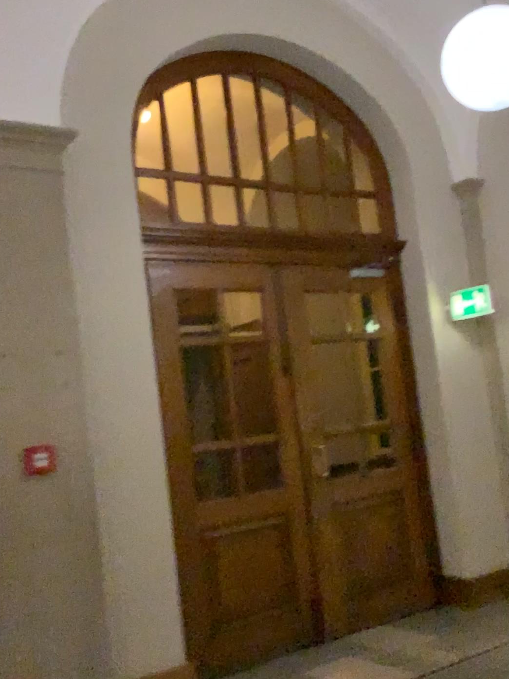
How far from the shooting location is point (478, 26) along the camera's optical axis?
375cm

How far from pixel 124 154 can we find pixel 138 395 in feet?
4.84

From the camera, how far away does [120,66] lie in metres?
4.84

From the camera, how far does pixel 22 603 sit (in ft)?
13.0

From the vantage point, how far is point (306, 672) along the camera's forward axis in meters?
4.68

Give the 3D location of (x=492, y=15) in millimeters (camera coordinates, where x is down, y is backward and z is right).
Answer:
(-1576, -3800, 1159)

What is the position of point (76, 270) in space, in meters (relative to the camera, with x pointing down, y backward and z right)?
(-0.39, -4.54, -1.02)

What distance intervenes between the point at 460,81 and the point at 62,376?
8.37 ft

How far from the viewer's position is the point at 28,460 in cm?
408

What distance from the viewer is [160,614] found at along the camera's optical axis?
4.48 metres

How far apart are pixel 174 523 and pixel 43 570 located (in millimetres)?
1010

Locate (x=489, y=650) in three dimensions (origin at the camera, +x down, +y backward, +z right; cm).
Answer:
(189, -468, 142)

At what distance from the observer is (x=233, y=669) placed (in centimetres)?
492

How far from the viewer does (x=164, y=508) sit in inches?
182

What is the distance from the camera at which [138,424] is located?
4.56m

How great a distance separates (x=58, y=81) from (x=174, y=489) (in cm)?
252
